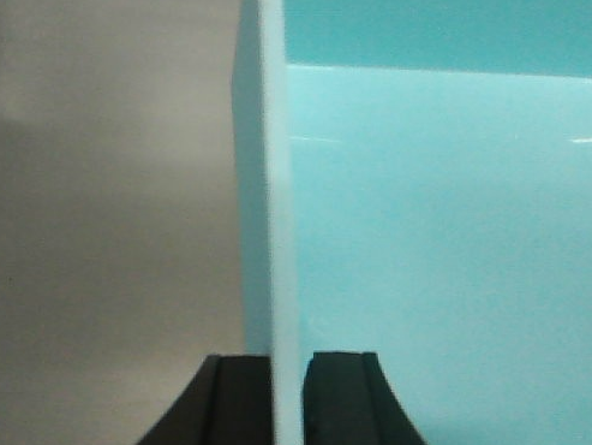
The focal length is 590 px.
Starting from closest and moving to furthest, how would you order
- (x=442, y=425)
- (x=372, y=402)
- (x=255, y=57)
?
(x=372, y=402)
(x=255, y=57)
(x=442, y=425)

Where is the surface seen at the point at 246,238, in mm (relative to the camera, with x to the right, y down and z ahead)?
(-16, 5, 194)

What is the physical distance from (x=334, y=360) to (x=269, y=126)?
43mm

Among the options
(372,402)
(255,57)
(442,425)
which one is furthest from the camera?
(442,425)

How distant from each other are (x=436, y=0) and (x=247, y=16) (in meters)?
0.089

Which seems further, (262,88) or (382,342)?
(382,342)

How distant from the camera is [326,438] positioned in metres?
0.083

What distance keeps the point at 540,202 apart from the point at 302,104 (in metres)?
0.094

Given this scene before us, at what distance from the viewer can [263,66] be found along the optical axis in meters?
0.112

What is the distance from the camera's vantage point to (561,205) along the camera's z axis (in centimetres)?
22.1

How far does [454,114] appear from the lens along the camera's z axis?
0.222 meters

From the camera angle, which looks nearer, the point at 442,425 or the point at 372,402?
the point at 372,402

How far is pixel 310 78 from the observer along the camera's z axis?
22.4 centimetres

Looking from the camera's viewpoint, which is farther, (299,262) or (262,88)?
(299,262)

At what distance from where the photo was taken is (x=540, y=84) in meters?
0.233

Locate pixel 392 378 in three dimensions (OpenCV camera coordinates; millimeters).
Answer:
(32, 52, 198)

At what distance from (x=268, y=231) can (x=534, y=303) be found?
142 millimetres

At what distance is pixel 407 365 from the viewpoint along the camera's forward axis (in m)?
0.200

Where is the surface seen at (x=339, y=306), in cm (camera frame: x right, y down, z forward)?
(1.5, 2.8, 20.0)

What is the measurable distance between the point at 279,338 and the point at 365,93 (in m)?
0.149

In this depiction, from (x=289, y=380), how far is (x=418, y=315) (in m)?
0.124

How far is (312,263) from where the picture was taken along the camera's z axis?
0.660ft

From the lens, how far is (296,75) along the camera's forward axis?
0.224 m
